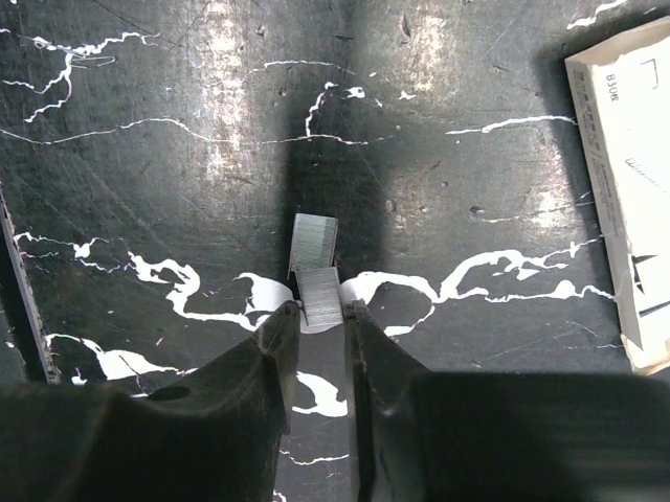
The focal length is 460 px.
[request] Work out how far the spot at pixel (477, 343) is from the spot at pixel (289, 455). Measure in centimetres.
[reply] Roughly 9.0 cm.
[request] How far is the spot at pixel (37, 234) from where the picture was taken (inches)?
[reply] Roughly 5.5 in.
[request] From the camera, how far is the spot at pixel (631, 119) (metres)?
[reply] Roughly 0.104 m.
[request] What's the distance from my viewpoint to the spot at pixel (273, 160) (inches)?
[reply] Roughly 5.1 in.
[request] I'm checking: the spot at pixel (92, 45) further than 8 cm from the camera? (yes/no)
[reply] Yes.
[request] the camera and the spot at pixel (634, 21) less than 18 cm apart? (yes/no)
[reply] Yes.
